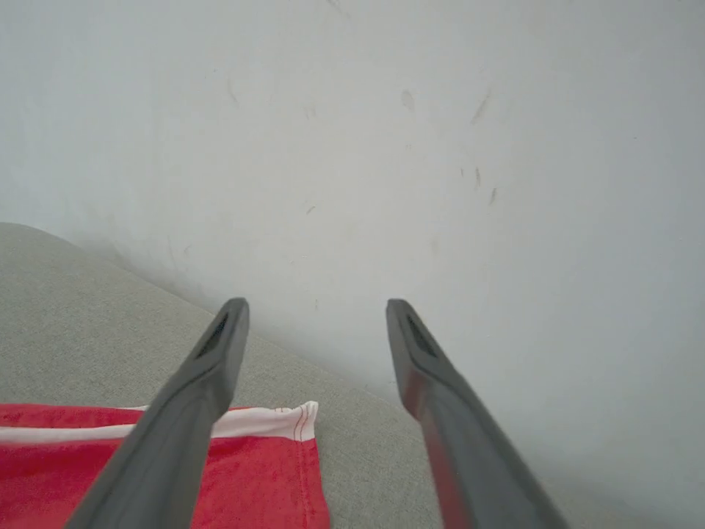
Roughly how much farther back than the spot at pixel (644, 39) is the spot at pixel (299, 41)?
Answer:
8.3 cm
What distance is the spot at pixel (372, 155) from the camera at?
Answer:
36.2 cm
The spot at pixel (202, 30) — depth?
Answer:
37.3 cm
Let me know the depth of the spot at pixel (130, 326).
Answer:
37.2 cm
